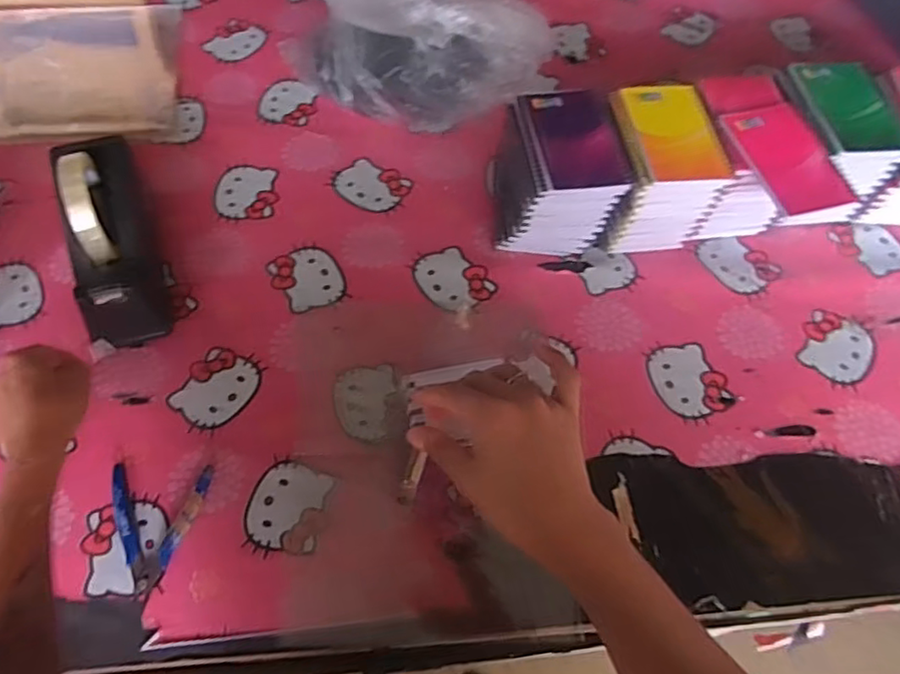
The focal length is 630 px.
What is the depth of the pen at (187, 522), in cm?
54.9
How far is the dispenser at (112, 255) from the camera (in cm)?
62.6
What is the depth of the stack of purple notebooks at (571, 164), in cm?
67.4
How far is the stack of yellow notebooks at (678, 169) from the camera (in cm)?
68.2
